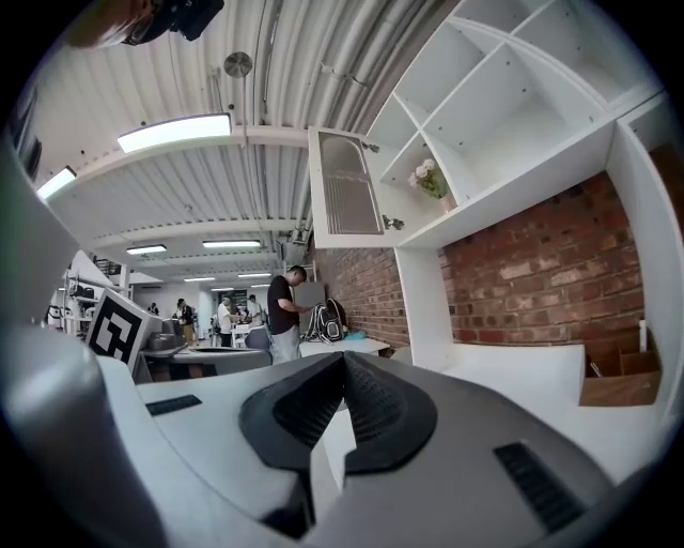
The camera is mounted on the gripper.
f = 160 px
Question: Relative to the camera, is point (252, 284) nearer than point (332, 260)? Answer yes or no.
Answer: no

Question: Give me the range from the camera to point (280, 374).
Answer: 0.07 m

Question: Which one is less deep in the scene, point (308, 225) or point (468, 320)?
Answer: point (468, 320)

Question: depth of point (231, 334)
Answer: 2.84 m

Question: Depth to point (392, 257), please.
Answer: 1.08 m

Question: Could you work out the distance between point (231, 334) and point (468, 320)?
Answer: 3.81 m

